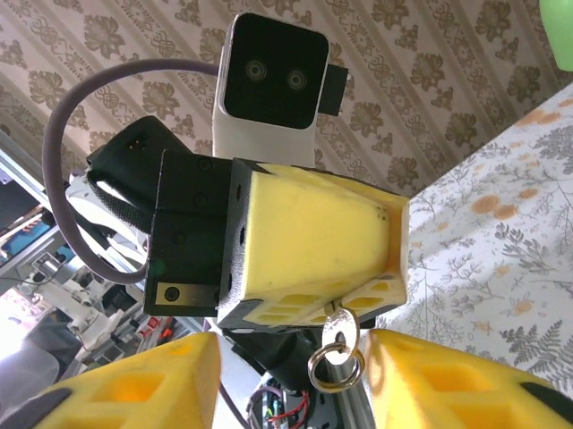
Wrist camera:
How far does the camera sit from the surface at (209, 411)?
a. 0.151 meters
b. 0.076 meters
b
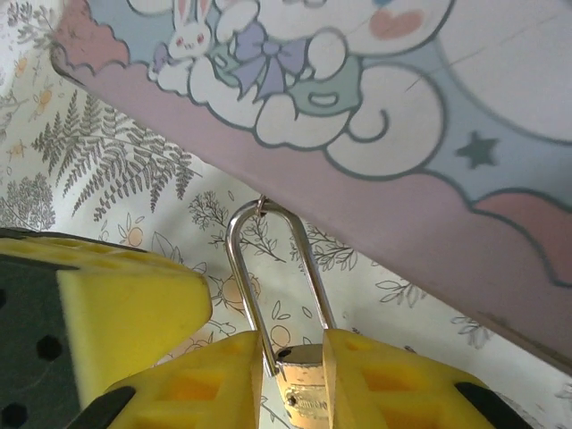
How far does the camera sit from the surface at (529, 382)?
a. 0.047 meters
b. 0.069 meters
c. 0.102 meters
c
